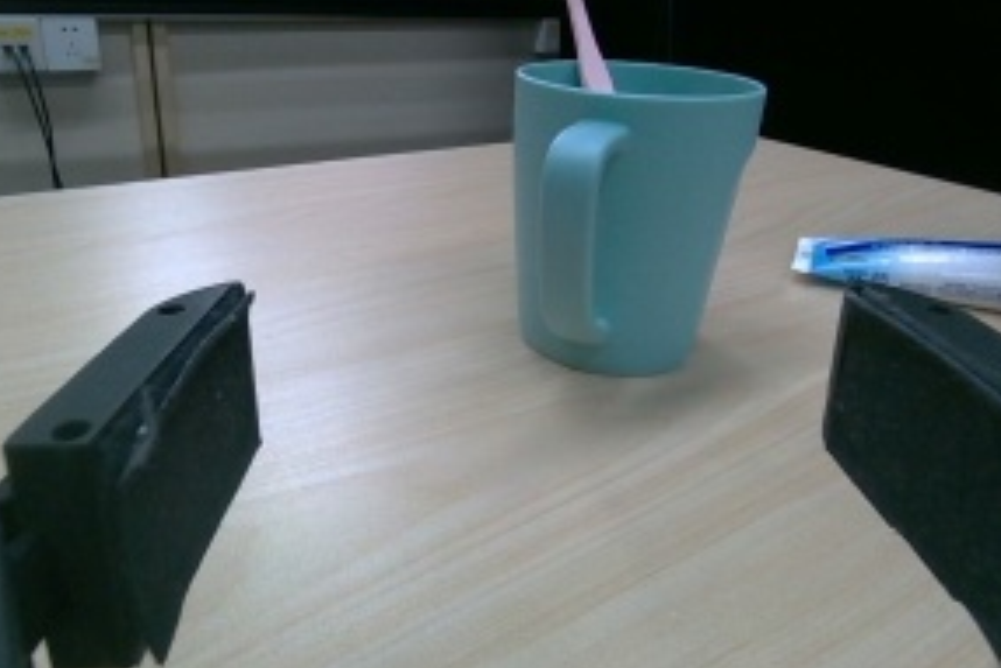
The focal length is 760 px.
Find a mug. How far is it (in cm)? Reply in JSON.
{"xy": [628, 155], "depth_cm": 23.4}
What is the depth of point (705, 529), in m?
0.199
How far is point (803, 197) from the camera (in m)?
0.508
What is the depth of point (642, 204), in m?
0.241
